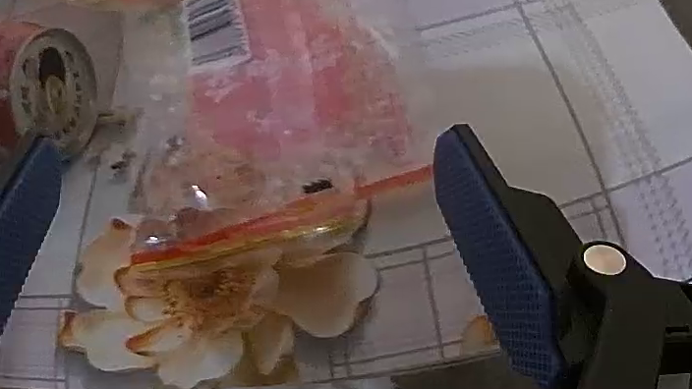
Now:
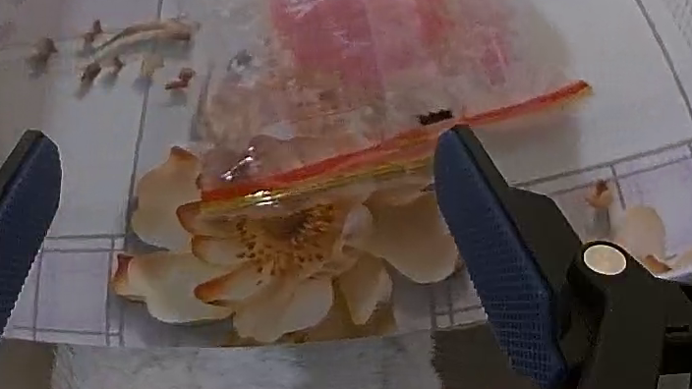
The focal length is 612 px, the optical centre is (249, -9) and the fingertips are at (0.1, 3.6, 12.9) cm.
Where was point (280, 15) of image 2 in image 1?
[200, 98]
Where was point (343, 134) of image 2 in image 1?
[254, 203]
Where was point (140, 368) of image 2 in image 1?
out of view
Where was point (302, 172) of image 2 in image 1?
[218, 236]
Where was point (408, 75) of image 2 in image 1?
[310, 149]
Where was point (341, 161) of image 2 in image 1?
[244, 228]
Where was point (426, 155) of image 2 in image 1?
[322, 221]
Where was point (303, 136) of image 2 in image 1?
[220, 206]
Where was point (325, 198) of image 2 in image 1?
[237, 261]
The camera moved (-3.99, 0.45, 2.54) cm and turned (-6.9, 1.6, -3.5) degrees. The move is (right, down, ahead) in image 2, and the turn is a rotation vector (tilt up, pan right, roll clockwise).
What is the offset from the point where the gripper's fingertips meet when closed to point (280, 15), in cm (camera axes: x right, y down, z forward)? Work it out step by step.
Match in image 1: (200, 98)
Lens distortion: small
With the camera's turn undone = (200, 98) rotated by (6.9, -1.6, 3.5) degrees = (179, 20)
Parallax in x = 179 − 280 = -101 px
Pixels from centre = 179 − 249 = -70 px
Depth = (focal length × move right − pixels from centre × move ahead) / parallax = (612 × (-3.99) − (-70) × 2.54) / (-101) = (-2441.88 − (-177.8)) / (-101) = -2264.08 / (-101) = 22.4 cm
Right of the camera = (x − centre x) × depth / focal length = (280 − 249) × 22.4 / 612 = 1.1 cm
Down from the camera = (y − centre y) × depth / focal length = (15 − (-9)) × 22.4 / 612 = 0.9 cm
From the fingertips = (right, down, depth) − fingertips = (1.1, 0.9, 22.4) − (0.1, 3.6, 12.9) = (1.0, -2.7, 9.5) cm
Between the fingers? no
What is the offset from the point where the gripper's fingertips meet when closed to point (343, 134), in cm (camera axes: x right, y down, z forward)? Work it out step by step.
Match in image 1: (254, 203)
Lens distortion: small
With the camera's turn undone = (254, 203) rotated by (6.9, -1.6, 3.5) degrees = (227, 123)
Parallax in x = 227 − 343 = -116 px
Pixels from centre = 227 − 249 = -22 px
Depth = (focal length × move right − pixels from centre × move ahead) / parallax = (612 × (-3.99) − (-22) × 2.54) / (-116) = (-2441.88 − (-55.88)) / (-116) = -2386 / (-116) = 20.6 cm
Right of the camera = (x − centre x) × depth / focal length = (343 − 249) × 20.6 / 612 = 3.2 cm
Down from the camera = (y − centre y) × depth / focal length = (134 − (-9)) × 20.6 / 612 = 4.8 cm
From the fingertips = (right, down, depth) − fingertips = (3.2, 4.8, 20.6) − (0.1, 3.6, 12.9) = (3.1, 1.2, 7.7) cm
Between the fingers? no
